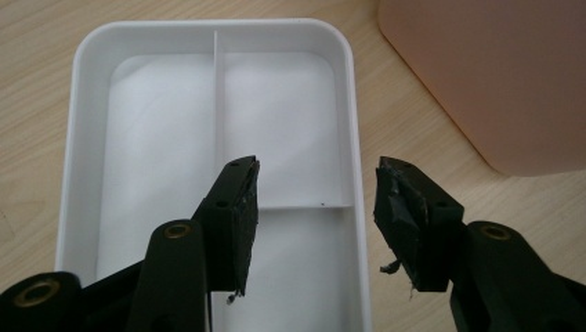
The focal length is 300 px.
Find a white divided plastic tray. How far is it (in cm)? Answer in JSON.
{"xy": [201, 93], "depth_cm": 19.7}
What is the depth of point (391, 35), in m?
0.20
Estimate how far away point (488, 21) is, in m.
0.13
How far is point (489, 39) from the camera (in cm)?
13.7
